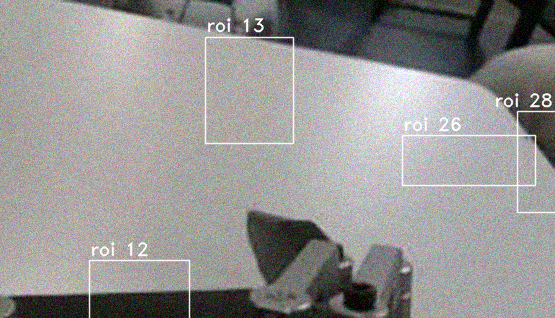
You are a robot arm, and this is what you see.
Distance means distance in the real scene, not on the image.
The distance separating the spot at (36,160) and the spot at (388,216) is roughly 220 mm.
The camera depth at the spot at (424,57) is 3111 mm.
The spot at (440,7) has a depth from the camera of 3619 mm.
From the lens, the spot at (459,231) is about 462 mm away.
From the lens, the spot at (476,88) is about 667 mm away.
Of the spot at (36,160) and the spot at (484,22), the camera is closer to the spot at (36,160).
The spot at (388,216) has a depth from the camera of 456 mm.
